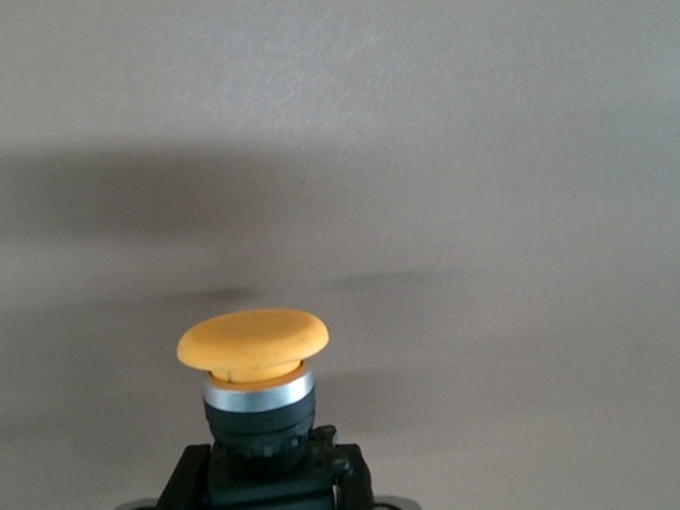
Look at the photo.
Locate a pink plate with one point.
I don't see a pink plate.

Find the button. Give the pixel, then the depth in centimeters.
column 256, row 400, 12.5 centimetres

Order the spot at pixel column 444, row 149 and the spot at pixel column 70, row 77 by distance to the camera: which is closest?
The spot at pixel column 70, row 77

